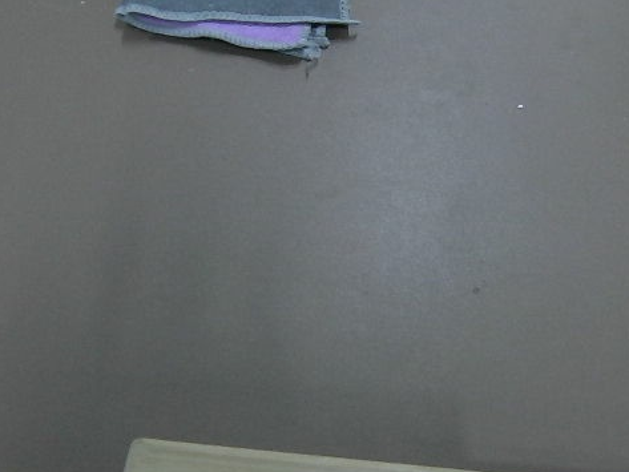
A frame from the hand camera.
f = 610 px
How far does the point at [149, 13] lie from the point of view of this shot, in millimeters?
The point at [149, 13] sits about 364 mm away.

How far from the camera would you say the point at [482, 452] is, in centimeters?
It's about 26 cm away.

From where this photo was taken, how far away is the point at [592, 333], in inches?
About 11 in.

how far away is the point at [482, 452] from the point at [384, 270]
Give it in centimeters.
10 cm or so.

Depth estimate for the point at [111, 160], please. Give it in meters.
About 0.33 m from the camera.

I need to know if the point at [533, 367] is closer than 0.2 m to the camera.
no

